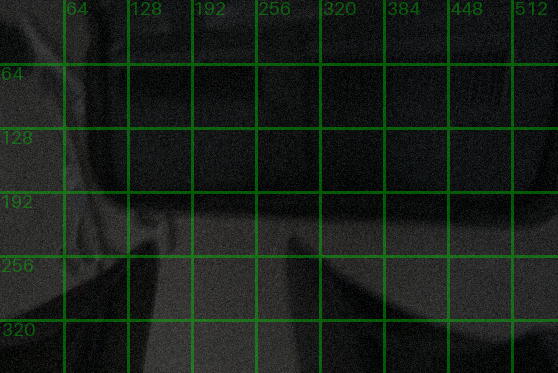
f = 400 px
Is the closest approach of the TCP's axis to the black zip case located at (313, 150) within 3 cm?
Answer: No.
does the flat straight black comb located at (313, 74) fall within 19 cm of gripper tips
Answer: Yes.
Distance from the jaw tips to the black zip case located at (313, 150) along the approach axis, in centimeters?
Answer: 5.5 cm.
